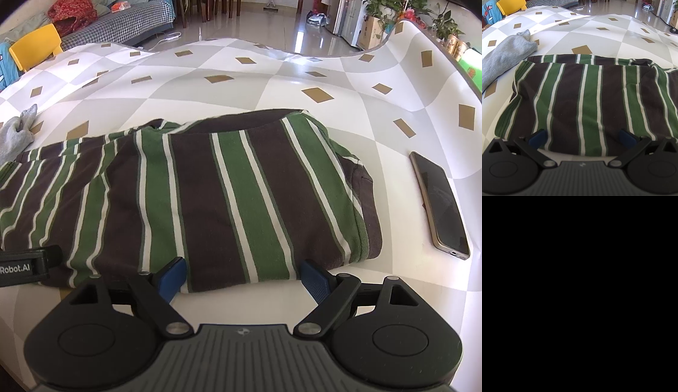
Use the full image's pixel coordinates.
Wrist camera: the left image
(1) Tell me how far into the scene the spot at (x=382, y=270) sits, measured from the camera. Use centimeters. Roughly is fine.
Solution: about 17 cm
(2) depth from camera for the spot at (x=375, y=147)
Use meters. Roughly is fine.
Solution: about 0.25 m
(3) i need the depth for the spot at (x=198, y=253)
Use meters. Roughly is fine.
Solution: about 0.17 m
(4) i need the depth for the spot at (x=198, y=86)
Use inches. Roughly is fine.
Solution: about 13 in
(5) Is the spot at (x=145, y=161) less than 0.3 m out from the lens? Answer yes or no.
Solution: yes
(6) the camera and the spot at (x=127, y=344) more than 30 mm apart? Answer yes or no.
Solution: yes
